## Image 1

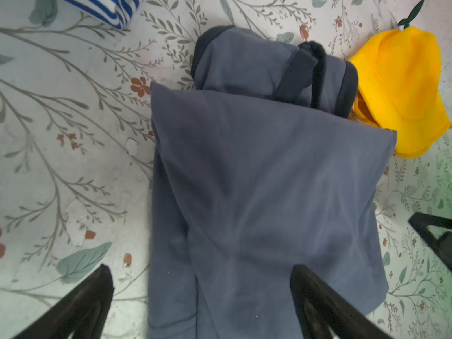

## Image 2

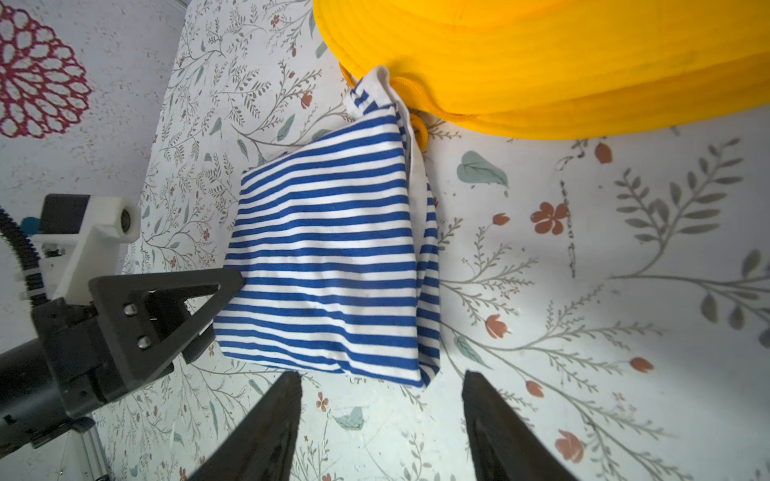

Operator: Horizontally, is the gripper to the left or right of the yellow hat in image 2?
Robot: left
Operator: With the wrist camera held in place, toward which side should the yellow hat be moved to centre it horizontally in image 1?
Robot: left
